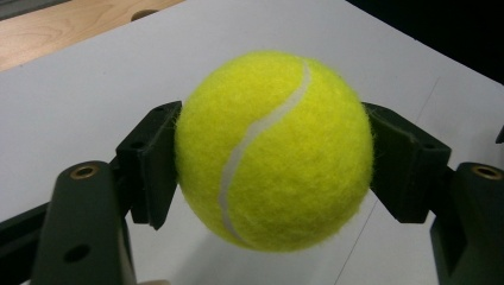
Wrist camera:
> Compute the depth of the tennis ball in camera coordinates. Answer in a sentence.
The tennis ball sits about 0.073 meters away.
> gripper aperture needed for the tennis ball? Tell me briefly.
0.066 meters, roughly.
